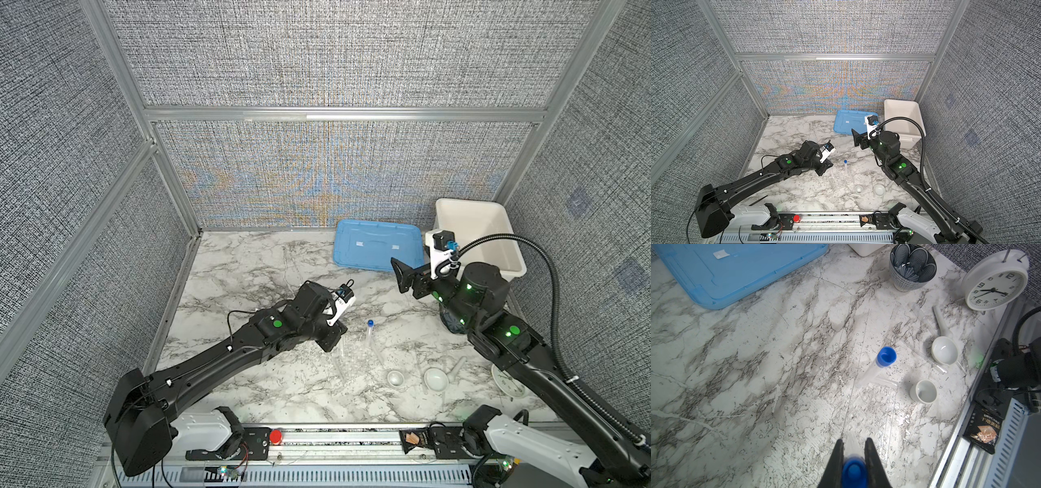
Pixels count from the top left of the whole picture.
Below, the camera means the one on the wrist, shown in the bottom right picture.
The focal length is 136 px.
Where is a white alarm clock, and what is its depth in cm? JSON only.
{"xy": [994, 284], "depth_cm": 31.1}
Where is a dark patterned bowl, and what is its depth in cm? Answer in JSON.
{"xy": [913, 267], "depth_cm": 35.8}
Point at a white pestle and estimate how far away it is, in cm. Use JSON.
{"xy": [941, 320], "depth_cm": 33.8}
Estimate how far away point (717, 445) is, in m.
0.221
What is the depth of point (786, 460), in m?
0.228
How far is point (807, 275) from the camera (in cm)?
33.7
